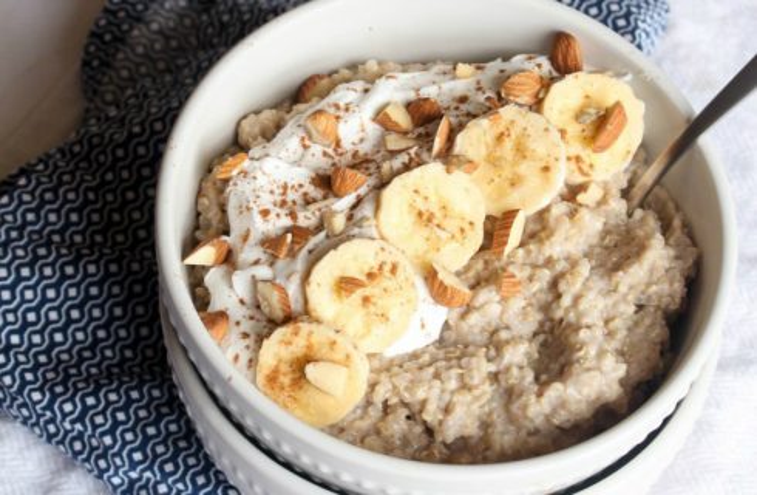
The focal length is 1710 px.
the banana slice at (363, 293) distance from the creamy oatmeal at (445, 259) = 2.5 cm
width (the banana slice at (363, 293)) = 2.8 cm
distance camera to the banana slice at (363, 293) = 43.7 cm
